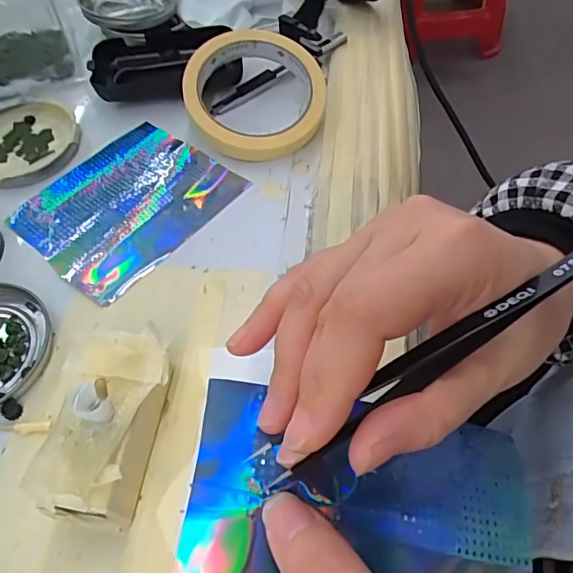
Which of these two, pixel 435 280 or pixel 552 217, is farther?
pixel 552 217

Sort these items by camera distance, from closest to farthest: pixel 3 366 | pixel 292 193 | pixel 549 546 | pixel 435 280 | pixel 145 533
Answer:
pixel 435 280 < pixel 549 546 < pixel 145 533 < pixel 3 366 < pixel 292 193

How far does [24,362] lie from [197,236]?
11.8 cm

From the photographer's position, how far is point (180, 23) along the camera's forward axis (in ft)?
1.372

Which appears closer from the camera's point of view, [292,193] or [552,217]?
[552,217]

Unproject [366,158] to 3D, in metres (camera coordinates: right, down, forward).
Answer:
(0.054, -0.086, 0.337)

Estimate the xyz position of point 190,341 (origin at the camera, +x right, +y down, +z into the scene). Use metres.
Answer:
(-0.052, 0.030, 0.277)

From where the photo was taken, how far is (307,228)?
315 millimetres

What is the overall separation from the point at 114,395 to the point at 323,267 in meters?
0.116

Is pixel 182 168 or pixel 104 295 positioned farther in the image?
pixel 182 168

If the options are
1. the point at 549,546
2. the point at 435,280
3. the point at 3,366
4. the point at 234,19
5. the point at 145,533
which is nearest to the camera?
the point at 435,280

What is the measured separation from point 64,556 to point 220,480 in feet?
0.366

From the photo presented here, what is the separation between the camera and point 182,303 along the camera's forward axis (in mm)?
290

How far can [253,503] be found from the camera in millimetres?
158

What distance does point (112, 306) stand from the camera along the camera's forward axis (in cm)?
28.7

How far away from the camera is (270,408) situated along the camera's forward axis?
171mm

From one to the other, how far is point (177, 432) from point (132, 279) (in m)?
0.097

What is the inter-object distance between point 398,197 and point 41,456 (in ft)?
0.799

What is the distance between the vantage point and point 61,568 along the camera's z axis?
22.0 cm

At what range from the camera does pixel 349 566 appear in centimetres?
13.5

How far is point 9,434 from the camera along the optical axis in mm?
251

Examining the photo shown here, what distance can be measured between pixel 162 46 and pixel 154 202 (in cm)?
14.6

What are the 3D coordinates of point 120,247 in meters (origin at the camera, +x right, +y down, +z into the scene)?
(-0.101, -0.024, 0.313)
